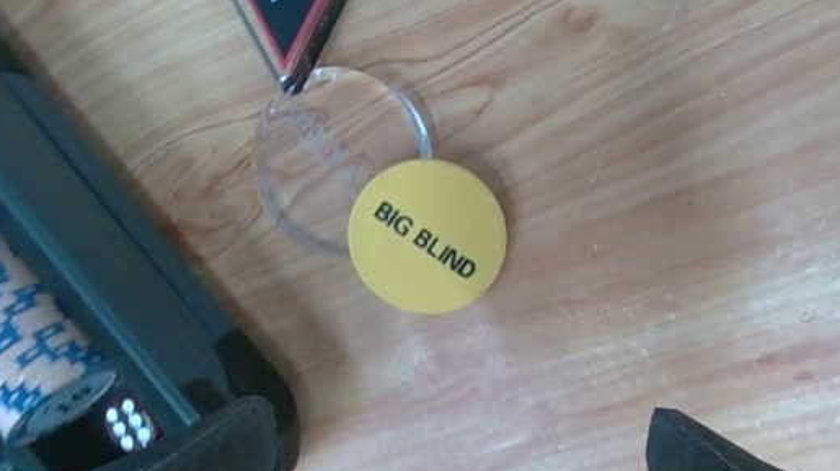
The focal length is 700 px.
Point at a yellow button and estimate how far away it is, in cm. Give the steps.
Position in the image: (428, 222)
Endpoints: (348, 237), (506, 237)
Span in the image = 506 − 348 = 158 px
Actual span ≈ 4.8 cm
Depth = focal length × actual span / span in the image = 700 × 4.8 / 158 = 21.3 cm
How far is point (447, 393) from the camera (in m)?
0.231
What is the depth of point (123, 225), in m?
0.222
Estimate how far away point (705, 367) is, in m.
0.209
